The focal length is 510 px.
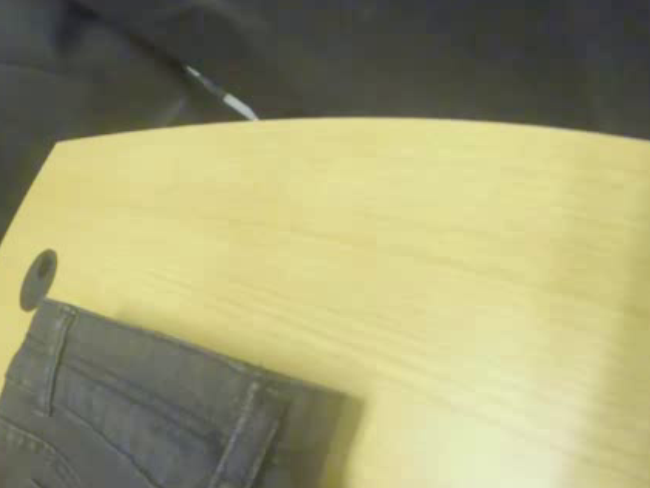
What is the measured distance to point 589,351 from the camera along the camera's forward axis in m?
0.134

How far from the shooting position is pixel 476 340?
0.509ft

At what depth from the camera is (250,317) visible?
0.208 m

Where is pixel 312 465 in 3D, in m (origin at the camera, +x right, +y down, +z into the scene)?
(-0.002, 0.076, 0.137)

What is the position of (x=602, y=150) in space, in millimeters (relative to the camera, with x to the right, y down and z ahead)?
(109, -46, 168)

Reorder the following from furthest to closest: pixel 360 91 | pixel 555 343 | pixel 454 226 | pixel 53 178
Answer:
pixel 360 91 > pixel 53 178 > pixel 454 226 > pixel 555 343

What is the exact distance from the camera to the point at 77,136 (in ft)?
1.983

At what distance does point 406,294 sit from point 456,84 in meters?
0.399

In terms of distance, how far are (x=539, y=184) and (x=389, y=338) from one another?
3.44 inches

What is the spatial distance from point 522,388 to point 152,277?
20.3cm

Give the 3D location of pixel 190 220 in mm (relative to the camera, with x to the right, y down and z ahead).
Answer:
(-75, -17, 272)

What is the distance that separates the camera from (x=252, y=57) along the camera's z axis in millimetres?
552

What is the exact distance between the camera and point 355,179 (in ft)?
0.731

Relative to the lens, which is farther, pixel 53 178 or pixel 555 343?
pixel 53 178

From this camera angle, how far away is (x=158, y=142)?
348 millimetres

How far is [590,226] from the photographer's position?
0.156 m

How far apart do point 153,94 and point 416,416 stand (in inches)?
25.35

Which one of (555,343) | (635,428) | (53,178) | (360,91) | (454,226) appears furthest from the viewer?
(360,91)

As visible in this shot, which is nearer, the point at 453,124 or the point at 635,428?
the point at 635,428

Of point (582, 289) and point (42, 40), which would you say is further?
point (42, 40)

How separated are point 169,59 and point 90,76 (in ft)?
0.375

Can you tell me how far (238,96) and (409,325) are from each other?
21.97 inches

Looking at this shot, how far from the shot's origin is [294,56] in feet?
1.736
